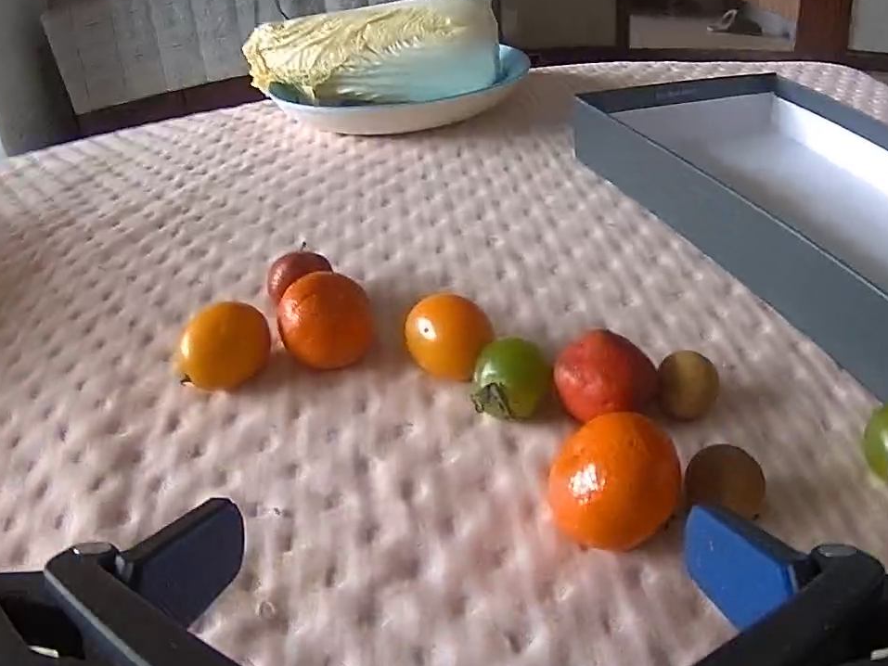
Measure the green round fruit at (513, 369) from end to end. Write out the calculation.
True size ≈ 2.8 cm
Edge pixels: (498, 417), (524, 340)
Size in the image = √((524 - 498)² + (417 - 340)²) = 81 px
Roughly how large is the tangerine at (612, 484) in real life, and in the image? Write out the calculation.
True size ≈ 3.9 cm
Edge pixels: (567, 535), (661, 430)
Size in the image = √((661 - 567)² + (535 - 430)²) = 141 px
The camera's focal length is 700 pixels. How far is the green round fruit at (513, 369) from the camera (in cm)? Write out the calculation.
Depth = focal length · true size / size in the image = 700 · 2.8 / 81 = 24.2 cm
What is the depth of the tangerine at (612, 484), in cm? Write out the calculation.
Depth = focal length · true size / size in the image = 700 · 3.9 / 141 = 19.4 cm
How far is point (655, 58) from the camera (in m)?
2.309
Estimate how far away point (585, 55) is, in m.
2.150
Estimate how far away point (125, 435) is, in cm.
24.3
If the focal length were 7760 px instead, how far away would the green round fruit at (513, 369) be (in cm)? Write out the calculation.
Depth = focal length · true size / size in the image = 7760 · 2.8 / 81 = 268.2 cm
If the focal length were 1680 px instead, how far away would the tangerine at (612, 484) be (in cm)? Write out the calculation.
Depth = focal length · true size / size in the image = 1680 · 3.9 / 141 = 46.5 cm
